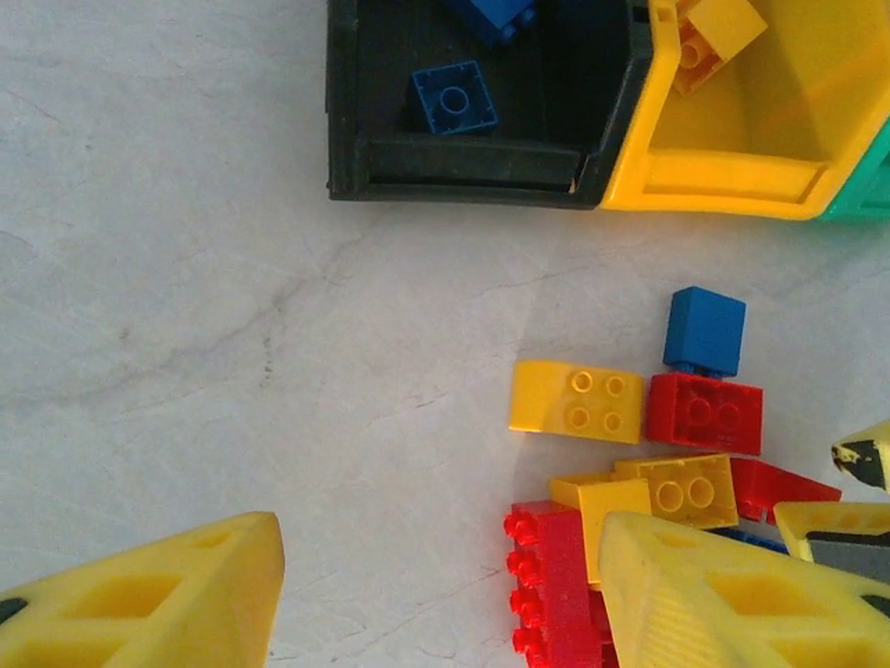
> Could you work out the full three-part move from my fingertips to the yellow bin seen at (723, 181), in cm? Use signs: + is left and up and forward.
(-13.2, 2.7, 18.7)
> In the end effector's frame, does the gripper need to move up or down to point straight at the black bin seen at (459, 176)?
up
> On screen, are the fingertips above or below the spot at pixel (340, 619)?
above
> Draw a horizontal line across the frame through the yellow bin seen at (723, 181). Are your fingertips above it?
no
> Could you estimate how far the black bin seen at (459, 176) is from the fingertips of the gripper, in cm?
16.8
